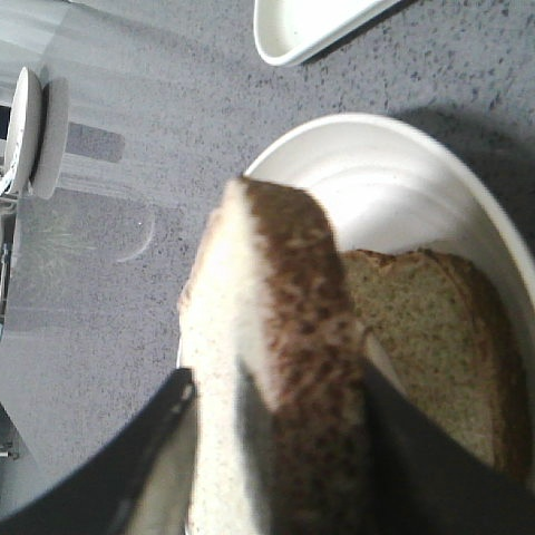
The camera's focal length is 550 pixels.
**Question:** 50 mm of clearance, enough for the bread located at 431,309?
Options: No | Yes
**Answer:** Yes

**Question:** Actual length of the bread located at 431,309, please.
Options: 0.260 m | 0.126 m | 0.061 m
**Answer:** 0.061 m

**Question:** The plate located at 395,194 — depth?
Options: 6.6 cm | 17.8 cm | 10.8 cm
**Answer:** 17.8 cm

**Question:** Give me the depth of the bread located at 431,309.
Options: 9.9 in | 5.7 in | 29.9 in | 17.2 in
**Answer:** 5.7 in

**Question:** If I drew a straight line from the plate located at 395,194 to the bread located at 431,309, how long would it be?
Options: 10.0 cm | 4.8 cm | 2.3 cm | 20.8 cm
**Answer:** 4.8 cm

